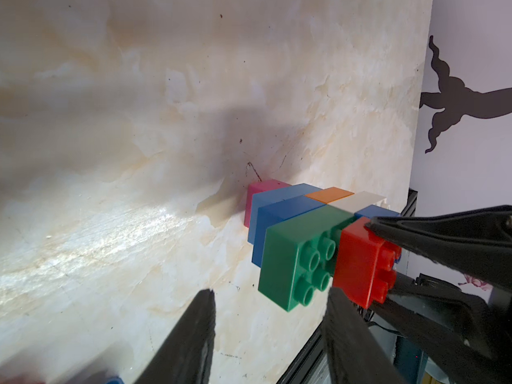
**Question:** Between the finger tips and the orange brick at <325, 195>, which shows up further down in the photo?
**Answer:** the finger tips

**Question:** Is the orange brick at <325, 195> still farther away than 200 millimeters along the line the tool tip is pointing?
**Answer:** no

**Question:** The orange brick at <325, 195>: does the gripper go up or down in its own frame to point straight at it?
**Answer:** down

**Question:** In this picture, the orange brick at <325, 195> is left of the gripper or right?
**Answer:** right

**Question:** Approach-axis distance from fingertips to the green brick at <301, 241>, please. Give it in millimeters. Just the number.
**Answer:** 31

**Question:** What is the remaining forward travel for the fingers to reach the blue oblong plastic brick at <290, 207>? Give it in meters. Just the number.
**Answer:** 0.070

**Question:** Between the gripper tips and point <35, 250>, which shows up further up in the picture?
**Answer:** point <35, 250>

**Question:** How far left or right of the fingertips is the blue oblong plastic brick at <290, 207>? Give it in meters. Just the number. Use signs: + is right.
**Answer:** 0.014

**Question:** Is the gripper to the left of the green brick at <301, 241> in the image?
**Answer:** yes

